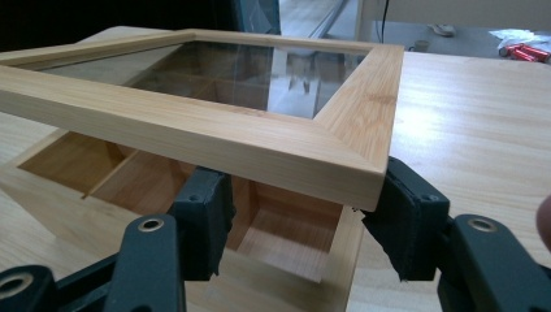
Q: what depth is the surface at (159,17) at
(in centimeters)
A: 143.2 cm
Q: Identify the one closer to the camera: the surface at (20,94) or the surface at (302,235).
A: The surface at (20,94)
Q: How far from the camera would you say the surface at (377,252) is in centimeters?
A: 20.0 cm
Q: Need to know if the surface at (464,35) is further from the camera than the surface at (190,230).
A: Yes
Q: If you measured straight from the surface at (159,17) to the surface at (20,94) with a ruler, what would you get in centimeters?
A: 156.6 cm
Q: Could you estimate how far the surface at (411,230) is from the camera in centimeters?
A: 6.9 cm
